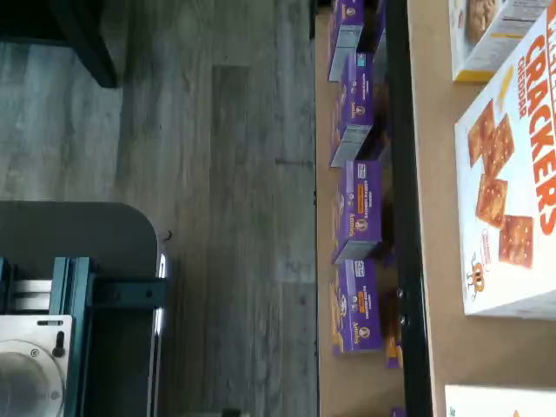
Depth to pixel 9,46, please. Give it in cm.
~113.2 cm
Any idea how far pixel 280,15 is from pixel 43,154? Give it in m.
~0.583 m
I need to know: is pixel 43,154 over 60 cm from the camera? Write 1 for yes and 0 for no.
1
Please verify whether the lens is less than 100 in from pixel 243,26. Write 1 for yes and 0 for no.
1
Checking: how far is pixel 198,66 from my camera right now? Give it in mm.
~1126 mm
